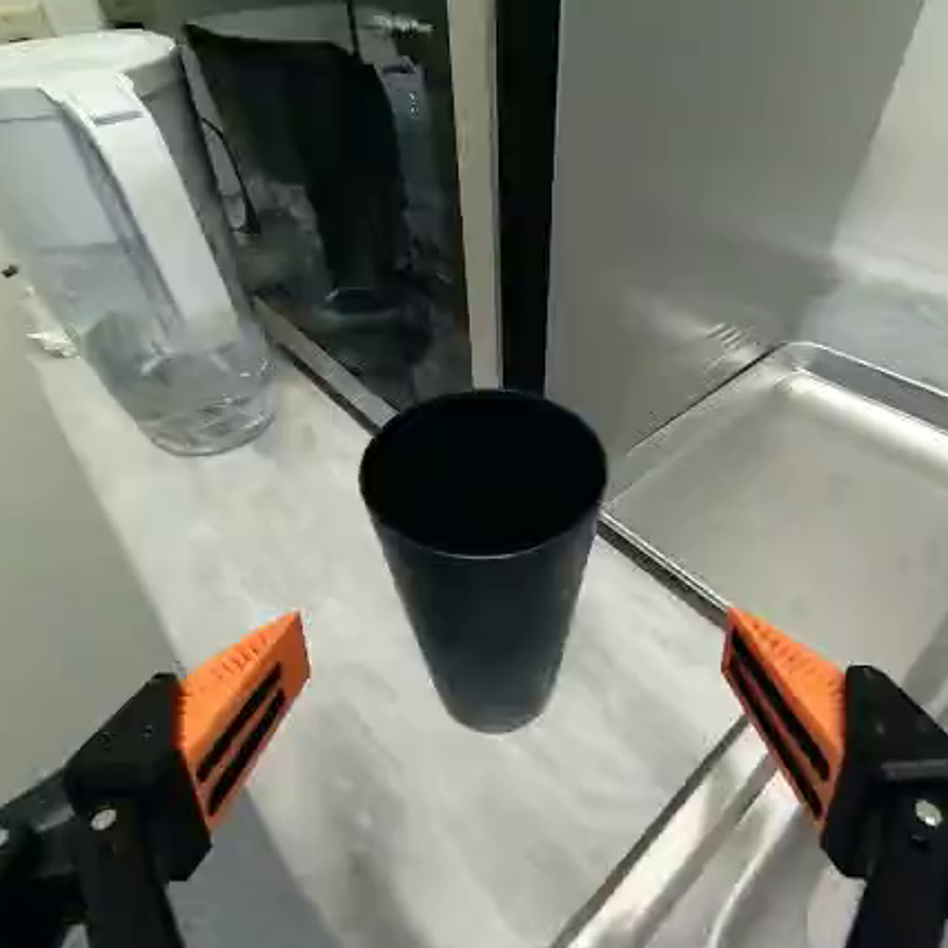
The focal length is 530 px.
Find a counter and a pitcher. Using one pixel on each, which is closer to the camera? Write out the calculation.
Counter: at (301, 537), depth: about 38.0 cm
Pitcher: at (112, 228), depth: about 29.2 cm
Depths: 29.2 < 38.0
Answer: pitcher
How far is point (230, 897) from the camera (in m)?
0.899
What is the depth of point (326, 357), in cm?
43.0
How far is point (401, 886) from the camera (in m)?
0.240
